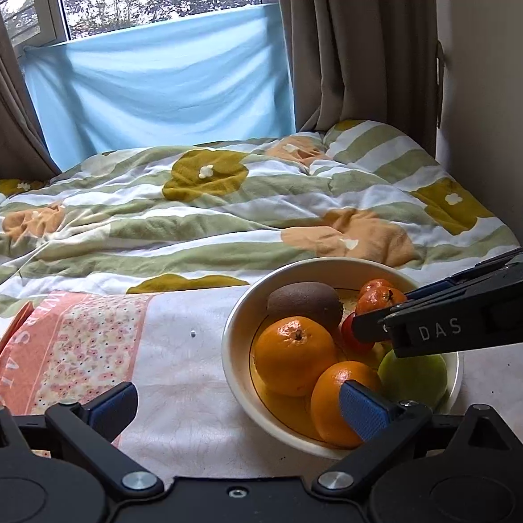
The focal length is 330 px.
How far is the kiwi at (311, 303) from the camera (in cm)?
28.6
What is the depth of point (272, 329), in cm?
24.4
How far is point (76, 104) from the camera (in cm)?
116.9
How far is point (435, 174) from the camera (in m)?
0.796
